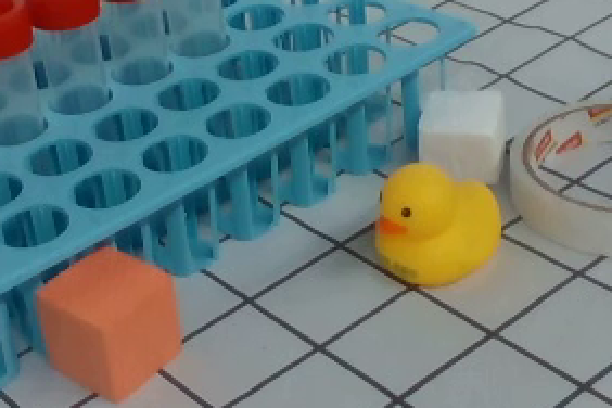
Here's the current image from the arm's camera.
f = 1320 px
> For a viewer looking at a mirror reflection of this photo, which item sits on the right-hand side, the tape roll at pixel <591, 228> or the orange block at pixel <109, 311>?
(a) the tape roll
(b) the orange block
(b) the orange block
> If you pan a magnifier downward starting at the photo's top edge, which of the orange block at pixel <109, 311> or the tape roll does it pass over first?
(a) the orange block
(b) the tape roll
(b) the tape roll
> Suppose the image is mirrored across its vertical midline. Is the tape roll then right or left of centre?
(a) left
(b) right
(a) left
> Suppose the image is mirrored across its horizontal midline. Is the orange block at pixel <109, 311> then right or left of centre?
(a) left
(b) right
(a) left
